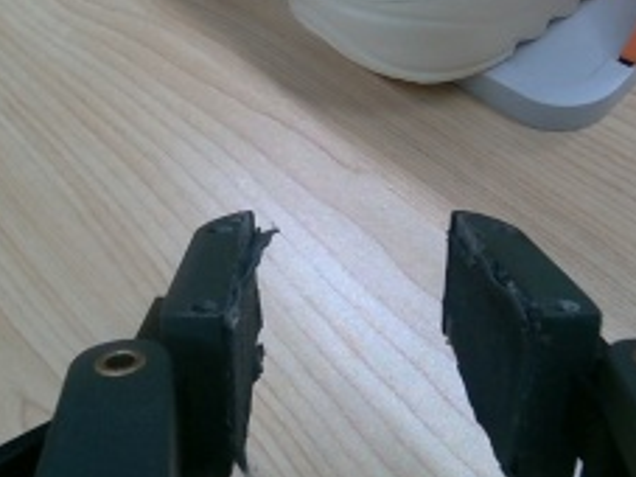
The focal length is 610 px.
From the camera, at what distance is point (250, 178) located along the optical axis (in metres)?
0.21

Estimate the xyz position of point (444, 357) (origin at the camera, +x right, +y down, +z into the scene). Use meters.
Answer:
(0.036, 0.034, 0.174)

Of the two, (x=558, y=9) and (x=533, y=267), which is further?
(x=558, y=9)

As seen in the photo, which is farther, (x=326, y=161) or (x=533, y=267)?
(x=326, y=161)

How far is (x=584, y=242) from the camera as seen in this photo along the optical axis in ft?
0.61

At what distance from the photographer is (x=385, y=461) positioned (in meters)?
0.16

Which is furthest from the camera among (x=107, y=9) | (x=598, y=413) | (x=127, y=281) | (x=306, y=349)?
(x=107, y=9)

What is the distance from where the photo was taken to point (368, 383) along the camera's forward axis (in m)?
0.17

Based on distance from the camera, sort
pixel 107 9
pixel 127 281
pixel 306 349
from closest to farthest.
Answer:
pixel 306 349 → pixel 127 281 → pixel 107 9

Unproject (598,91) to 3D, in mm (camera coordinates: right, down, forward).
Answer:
(90, -47, 197)

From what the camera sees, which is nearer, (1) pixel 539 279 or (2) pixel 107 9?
(1) pixel 539 279

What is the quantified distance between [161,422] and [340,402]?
0.381ft

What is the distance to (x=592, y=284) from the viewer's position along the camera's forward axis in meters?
0.18

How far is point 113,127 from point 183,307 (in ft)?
0.59

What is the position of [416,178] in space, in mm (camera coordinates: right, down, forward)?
(33, -20, 204)

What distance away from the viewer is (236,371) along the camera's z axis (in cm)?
7.8

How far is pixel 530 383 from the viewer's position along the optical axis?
7.6 cm

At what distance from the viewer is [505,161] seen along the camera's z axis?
0.20 meters

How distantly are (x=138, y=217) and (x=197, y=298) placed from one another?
145 mm

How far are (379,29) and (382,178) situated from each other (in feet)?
0.16

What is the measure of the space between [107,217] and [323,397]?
10.1 centimetres

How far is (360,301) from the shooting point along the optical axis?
18.6 centimetres
